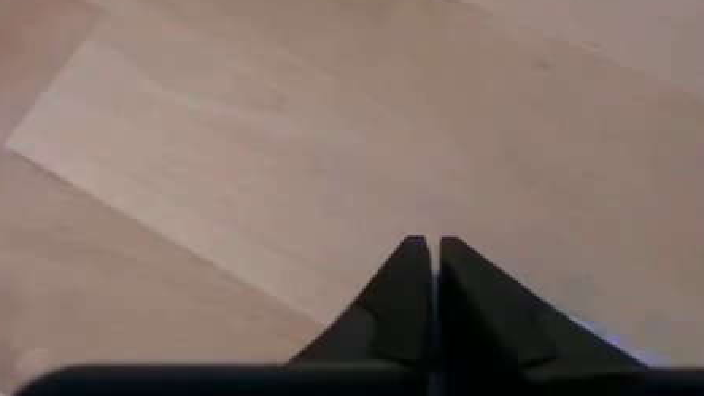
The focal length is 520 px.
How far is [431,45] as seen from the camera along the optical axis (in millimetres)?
138

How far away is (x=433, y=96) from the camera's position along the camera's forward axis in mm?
134

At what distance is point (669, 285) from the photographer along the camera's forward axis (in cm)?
11.6

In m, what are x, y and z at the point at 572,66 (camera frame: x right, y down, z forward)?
(0.059, -0.035, 0.132)

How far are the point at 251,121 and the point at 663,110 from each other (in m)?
0.11

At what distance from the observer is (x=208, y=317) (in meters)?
0.13

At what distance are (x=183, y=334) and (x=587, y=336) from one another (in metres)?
0.09

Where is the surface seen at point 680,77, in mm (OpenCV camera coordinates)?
(87, -32, 128)

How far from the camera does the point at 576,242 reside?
4.76 inches

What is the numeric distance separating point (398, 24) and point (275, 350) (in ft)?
0.30

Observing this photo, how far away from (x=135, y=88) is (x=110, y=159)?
21 mm

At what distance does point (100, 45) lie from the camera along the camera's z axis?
14.9 cm

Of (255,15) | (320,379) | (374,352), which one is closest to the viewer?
(320,379)

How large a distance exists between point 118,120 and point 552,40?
119 mm

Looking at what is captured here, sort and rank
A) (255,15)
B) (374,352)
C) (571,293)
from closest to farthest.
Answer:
1. (374,352)
2. (571,293)
3. (255,15)

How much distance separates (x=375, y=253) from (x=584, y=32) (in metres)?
0.08

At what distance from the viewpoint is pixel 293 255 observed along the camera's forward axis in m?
0.13

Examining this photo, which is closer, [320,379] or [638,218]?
[320,379]

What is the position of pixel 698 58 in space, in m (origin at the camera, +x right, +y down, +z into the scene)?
(0.093, -0.037, 0.129)

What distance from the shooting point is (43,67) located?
0.488ft

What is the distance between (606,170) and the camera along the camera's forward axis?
0.408ft

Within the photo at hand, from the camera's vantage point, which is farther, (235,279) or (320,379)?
(235,279)
